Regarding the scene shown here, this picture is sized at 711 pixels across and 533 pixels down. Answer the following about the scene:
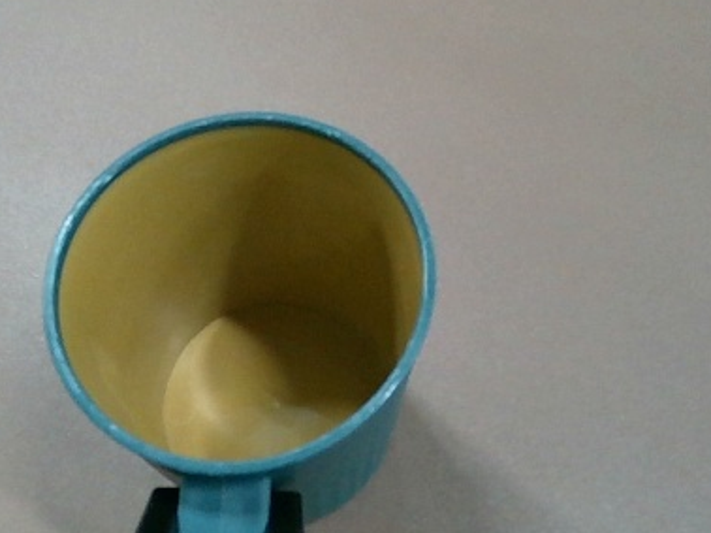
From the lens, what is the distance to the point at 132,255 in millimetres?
175

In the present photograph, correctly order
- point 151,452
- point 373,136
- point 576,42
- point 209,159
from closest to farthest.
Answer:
point 151,452 < point 209,159 < point 373,136 < point 576,42

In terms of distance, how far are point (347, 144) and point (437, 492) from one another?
11.9 centimetres

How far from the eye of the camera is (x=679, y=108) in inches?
11.54

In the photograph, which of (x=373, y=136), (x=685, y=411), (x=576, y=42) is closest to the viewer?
(x=685, y=411)

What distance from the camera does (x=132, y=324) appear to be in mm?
186

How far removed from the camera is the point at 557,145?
28.6 cm

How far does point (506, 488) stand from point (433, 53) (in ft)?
0.585

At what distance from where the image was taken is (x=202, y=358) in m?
0.224

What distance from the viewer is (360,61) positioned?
0.311 metres

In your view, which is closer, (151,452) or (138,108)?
(151,452)

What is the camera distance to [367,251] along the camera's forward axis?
7.30 inches

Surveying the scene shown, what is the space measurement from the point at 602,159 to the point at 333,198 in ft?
0.475

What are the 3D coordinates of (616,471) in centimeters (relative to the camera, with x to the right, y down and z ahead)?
(7.8, 6.2, 22.7)

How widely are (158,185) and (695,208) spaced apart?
0.638ft

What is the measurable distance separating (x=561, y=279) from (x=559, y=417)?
49 mm

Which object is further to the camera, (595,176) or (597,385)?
(595,176)

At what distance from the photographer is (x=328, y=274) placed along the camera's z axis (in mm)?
210

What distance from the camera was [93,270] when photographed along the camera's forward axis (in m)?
0.161

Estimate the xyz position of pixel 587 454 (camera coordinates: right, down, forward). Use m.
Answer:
(0.070, 0.057, 0.230)

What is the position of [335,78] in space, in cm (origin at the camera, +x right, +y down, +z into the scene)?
(-0.9, -7.8, 30.7)

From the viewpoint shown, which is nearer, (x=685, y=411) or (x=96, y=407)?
(x=96, y=407)

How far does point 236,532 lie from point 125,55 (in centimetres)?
24.9
